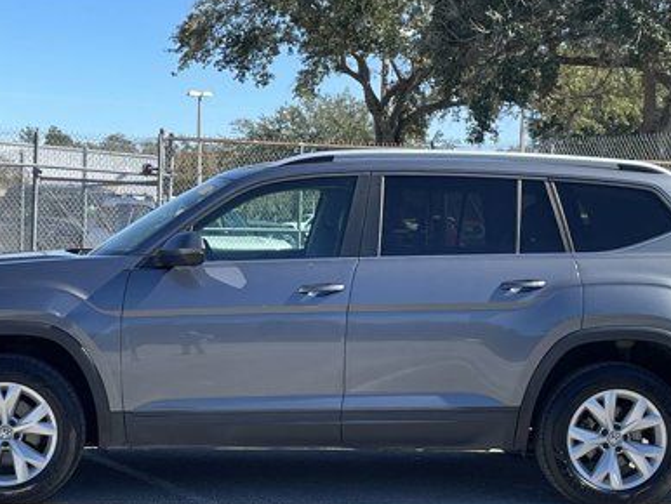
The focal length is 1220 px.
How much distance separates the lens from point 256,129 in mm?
57761

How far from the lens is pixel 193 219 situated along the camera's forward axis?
6.52m

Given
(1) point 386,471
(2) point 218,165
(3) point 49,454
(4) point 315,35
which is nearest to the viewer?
(3) point 49,454

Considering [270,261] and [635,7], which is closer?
[270,261]

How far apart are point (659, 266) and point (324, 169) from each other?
1885 millimetres

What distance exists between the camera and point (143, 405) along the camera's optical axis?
6330 millimetres

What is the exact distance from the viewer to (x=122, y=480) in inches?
281

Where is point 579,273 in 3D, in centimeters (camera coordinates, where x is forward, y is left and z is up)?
(654, -131, -12)

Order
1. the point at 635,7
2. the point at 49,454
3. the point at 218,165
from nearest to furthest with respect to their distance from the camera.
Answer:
the point at 49,454, the point at 218,165, the point at 635,7

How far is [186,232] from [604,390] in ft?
7.83

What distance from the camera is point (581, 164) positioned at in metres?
6.87

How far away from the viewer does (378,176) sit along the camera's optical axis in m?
6.69

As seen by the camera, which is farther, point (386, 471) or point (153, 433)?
point (386, 471)

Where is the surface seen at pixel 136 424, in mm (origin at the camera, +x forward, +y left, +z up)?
(6345, 1044, -907)

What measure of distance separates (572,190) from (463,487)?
73.3 inches

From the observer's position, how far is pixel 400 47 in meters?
30.2

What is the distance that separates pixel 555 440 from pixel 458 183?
149 centimetres

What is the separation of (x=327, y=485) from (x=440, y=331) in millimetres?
1334

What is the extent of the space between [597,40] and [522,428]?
19.5 meters

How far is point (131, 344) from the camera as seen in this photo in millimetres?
6303

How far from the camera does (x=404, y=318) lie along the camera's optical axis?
6.40m

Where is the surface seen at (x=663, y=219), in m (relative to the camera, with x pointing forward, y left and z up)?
(6.73, -1.80, 0.18)
